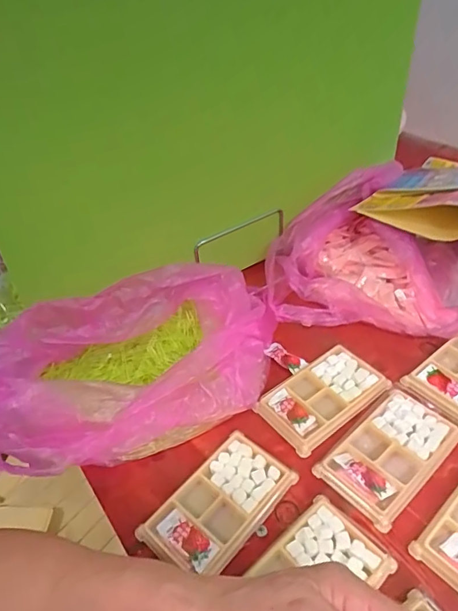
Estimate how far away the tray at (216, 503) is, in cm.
41.9
